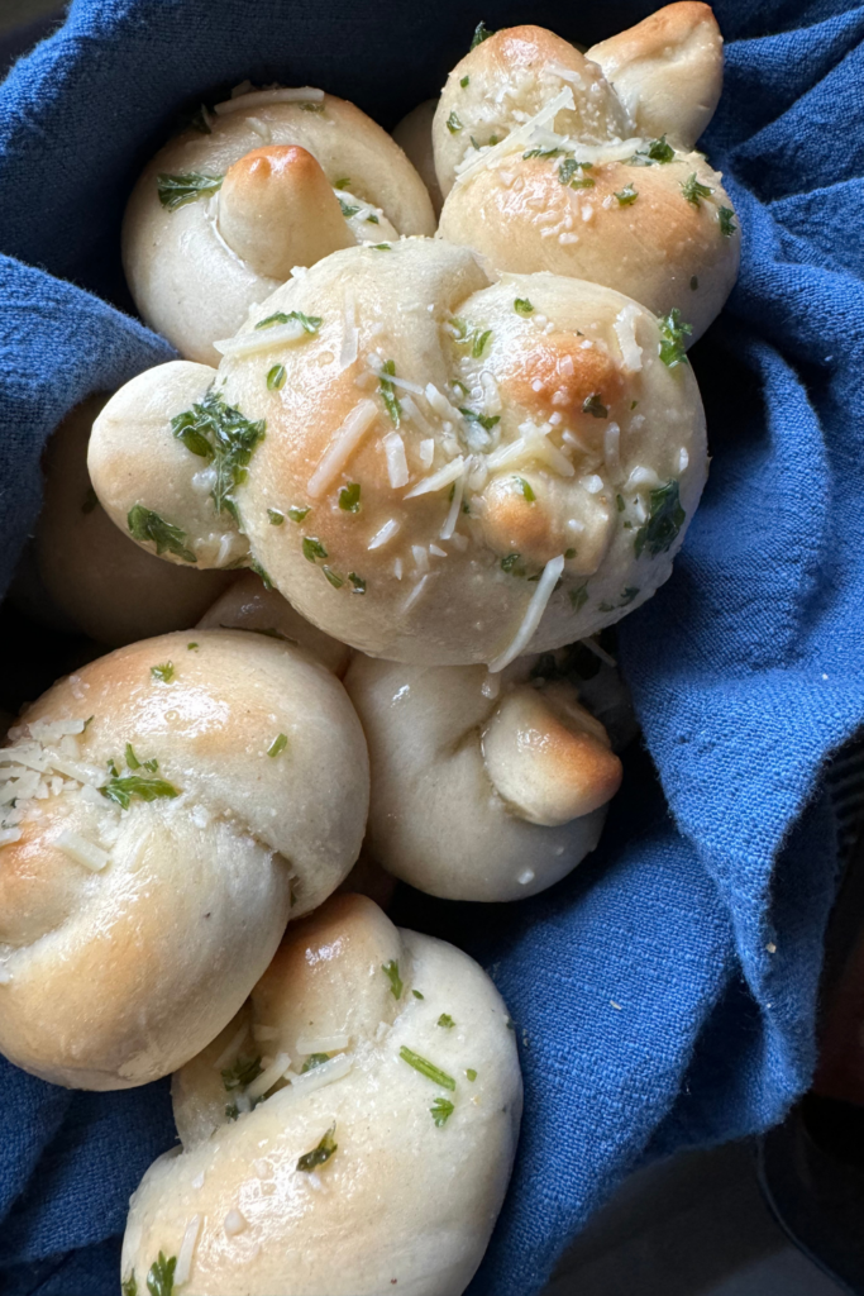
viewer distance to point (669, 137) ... 0.25 meters.
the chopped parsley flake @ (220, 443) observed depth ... 0.21 meters.
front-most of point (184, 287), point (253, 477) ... Point (253, 477).
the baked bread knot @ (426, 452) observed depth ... 0.20 meters.
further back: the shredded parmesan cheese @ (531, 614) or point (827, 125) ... Point (827, 125).
